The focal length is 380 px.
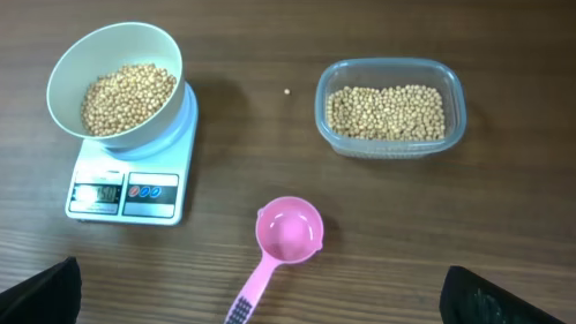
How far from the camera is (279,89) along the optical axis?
0.525 meters

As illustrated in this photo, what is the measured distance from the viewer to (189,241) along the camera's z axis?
1.461ft

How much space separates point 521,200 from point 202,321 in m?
0.384

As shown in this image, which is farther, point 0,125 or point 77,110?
point 0,125

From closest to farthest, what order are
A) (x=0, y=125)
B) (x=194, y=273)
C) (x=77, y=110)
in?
(x=194, y=273)
(x=77, y=110)
(x=0, y=125)

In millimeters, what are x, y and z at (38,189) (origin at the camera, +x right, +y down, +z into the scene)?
(-338, 38, 482)

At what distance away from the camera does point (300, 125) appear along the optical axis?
1.642 ft

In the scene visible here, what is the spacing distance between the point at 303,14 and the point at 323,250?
36.3 cm

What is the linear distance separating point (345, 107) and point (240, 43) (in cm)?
20.4

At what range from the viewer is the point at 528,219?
43.7 centimetres

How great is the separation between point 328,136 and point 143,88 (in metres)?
0.246

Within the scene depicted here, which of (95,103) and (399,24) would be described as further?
(399,24)

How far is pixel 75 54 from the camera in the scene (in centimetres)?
45.1

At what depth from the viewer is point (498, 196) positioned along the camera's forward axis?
0.449 metres

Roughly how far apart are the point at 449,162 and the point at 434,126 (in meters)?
0.055

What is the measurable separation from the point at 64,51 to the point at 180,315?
0.463 meters

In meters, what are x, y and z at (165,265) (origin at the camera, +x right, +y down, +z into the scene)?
(-0.144, 0.122, 0.435)

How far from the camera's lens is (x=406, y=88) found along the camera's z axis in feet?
1.544

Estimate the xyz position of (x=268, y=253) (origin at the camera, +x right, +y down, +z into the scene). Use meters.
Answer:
(-0.022, 0.097, 0.402)

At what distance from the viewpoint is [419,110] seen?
45.9 centimetres

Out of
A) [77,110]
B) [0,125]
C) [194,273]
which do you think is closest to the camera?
[194,273]

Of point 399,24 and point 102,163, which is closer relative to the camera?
point 102,163

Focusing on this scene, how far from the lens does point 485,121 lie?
48.9 cm
